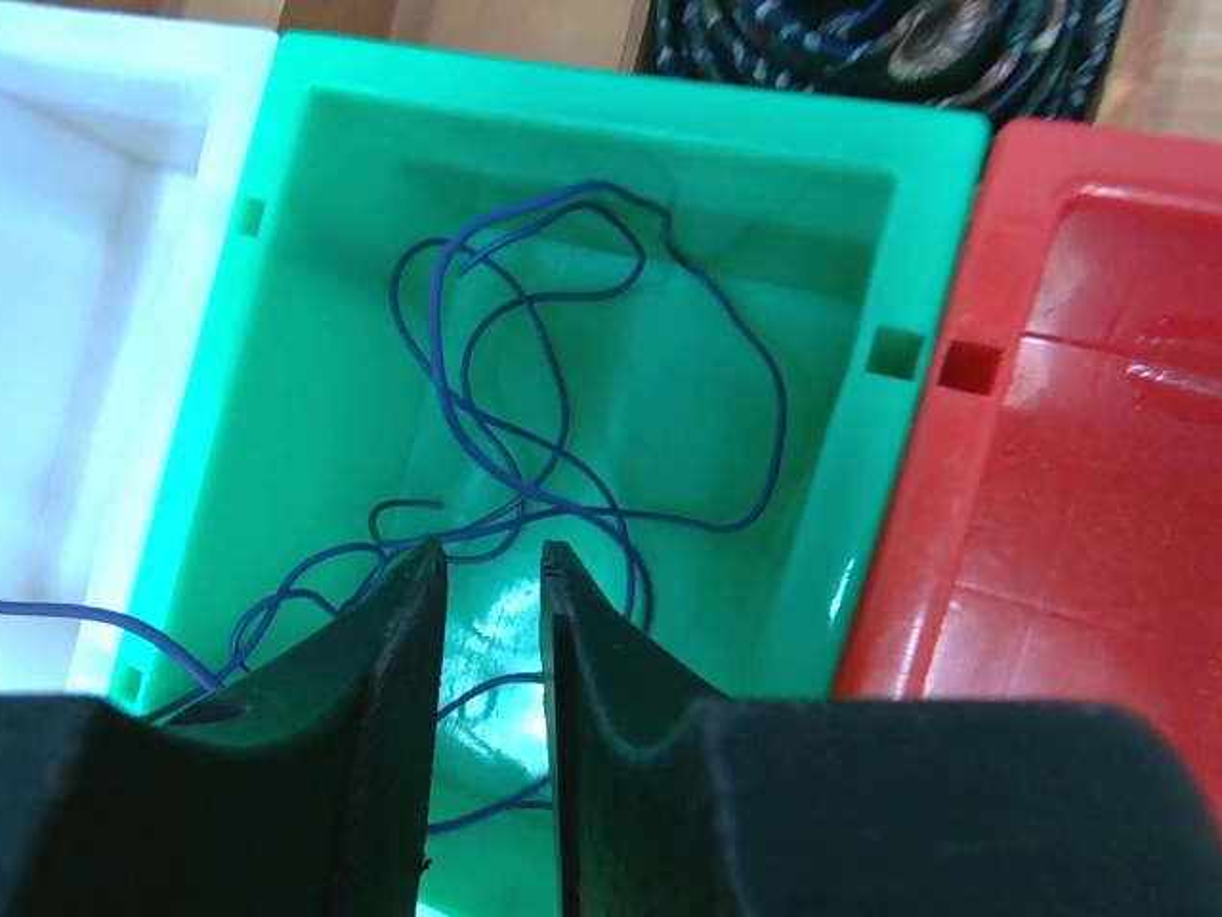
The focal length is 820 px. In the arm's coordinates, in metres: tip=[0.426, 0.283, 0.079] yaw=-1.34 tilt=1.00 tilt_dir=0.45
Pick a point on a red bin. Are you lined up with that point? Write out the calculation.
Red bin: at (1112, 554)
Going straight down, the gripper lands at: (578, 554)
Error right in the image: about 0.114 m
Error up in the image: about 0.000 m
Image right, in the arm's axes = (cos(yaw), sin(yaw)) = (cos(-1.34), sin(-1.34)) = (0.229, -0.973)
Image up, in the arm's axes = (-sin(yaw), cos(yaw)) = (0.973, 0.229)
Move = error right * image right + error up * image up = 0.114 * (0.229, -0.973) + 0.000 * (0.973, 0.229) = (0.026, -0.111) m
Goal = tip + move = (0.426, 0.283) + (0.026, -0.111) = (0.452, 0.172) m
Length of the move = sqrt(0.026^2 + (-0.111)^2) = 0.114 m
Lined up (within 0.02 m)? 0.114 >= 0.02, so no
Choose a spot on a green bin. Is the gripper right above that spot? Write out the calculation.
Green bin: at (814, 190)
Going straight down, the gripper lands at: (578, 554)
Error right in the image: about 0.057 m
Error up in the image: about 0.059 m
Image right, in the arm's axes = (cos(yaw), sin(yaw)) = (cos(-1.34), sin(-1.34)) = (0.229, -0.973)
Image up, in the arm's axes = (-sin(yaw), cos(yaw)) = (0.973, 0.229)
Move = error right * image right + error up * image up = 0.057 * (0.229, -0.973) + 0.059 * (0.973, 0.229) = (0.070, -0.042) m
Goal = tip + move = (0.426, 0.283) + (0.070, -0.042) = (0.496, 0.241) m
Length of the move = sqrt(0.070^2 + (-0.042)^2) = 0.082 m
Lined up (within 0.02 m)? 0.082 >= 0.02, so no
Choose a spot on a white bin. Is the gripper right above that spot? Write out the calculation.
White bin: at (33, 142)
Going straight down, the gripper lands at: (578, 554)
Error right in the image: about -0.145 m
Error up in the image: about 0.112 m
Image right, in the arm's axes = (cos(yaw), sin(yaw)) = (cos(-1.34), sin(-1.34)) = (0.229, -0.973)
Image up, in the arm's axes = (-sin(yaw), cos(yaw)) = (0.973, 0.229)
Move = error right * image right + error up * image up = -0.145 * (0.229, -0.973) + 0.112 * (0.973, 0.229) = (0.076, 0.167) m
Goal = tip + move = (0.426, 0.283) + (0.076, 0.167) = (0.502, 0.450) m
Length of the move = sqrt(0.076^2 + 0.167^2) = 0.183 m
Lined up (within 0.02 m)? 0.183 >= 0.02, so no
